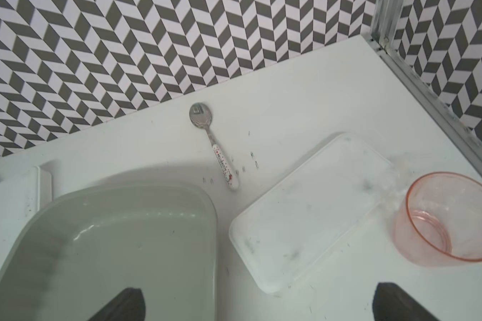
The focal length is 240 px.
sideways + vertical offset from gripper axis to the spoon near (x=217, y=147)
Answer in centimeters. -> left by 4 centimeters, down by 7 centimeters
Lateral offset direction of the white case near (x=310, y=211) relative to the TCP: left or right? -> right
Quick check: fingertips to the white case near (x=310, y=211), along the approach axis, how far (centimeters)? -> 17 centimeters
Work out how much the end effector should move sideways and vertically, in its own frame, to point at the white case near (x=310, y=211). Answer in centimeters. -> right by 8 centimeters, down by 10 centimeters
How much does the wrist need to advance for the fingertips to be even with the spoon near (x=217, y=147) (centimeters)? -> 28 centimeters
